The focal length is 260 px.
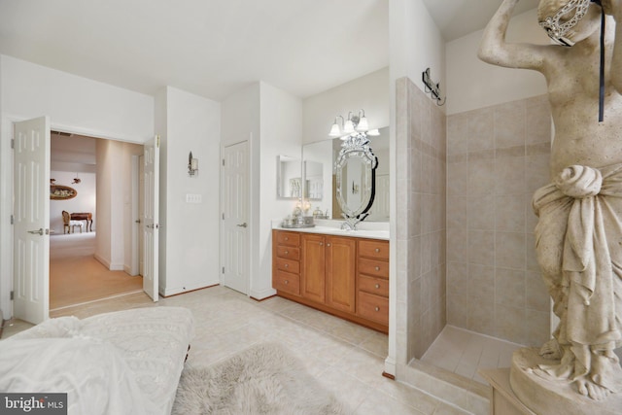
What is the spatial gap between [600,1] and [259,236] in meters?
3.07

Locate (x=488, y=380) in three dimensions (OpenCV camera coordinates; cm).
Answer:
(87, 85, 127)

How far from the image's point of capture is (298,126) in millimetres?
3725

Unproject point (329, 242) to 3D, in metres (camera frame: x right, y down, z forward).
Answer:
(0.20, 0.37, 2.72)

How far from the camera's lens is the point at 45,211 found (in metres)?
2.56

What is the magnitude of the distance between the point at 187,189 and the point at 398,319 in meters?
3.07

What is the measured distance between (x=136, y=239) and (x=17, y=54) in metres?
2.72

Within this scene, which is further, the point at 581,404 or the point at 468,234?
the point at 468,234

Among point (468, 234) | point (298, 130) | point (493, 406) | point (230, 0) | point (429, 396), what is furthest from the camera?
point (298, 130)

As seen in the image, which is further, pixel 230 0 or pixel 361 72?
pixel 361 72

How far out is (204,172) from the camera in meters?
3.73

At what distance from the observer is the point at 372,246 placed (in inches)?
93.7

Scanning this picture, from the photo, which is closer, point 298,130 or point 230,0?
point 230,0

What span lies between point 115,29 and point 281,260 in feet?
9.11

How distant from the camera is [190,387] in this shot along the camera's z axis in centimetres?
161

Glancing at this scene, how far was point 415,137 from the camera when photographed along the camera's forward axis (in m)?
1.82

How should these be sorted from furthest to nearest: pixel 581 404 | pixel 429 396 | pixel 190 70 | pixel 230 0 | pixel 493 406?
pixel 190 70, pixel 230 0, pixel 429 396, pixel 493 406, pixel 581 404

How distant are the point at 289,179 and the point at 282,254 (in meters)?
1.01

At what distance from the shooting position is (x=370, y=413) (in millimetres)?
1479

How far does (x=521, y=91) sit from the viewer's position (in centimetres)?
210

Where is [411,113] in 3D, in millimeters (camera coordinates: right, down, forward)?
(685, -642, 1775)

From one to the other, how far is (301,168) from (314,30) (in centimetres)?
170

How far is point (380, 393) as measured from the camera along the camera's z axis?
1.65m
